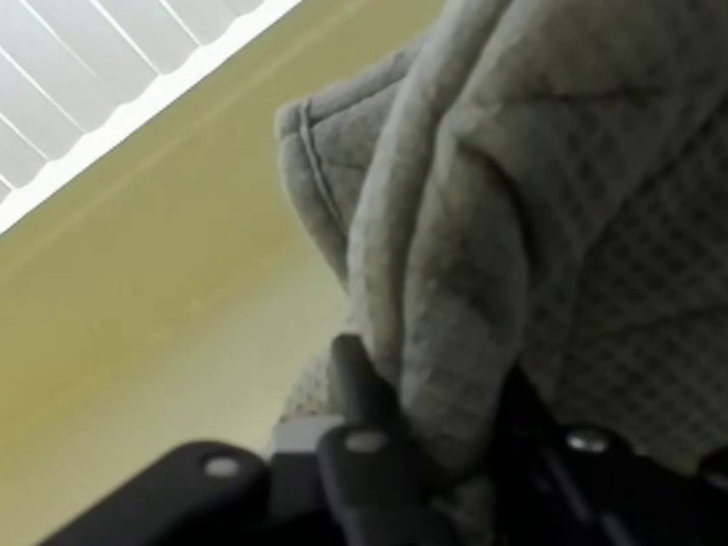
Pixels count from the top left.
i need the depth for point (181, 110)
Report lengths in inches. I'd say 16.2 inches.
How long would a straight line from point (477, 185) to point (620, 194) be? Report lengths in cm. ~2.4 centimetres
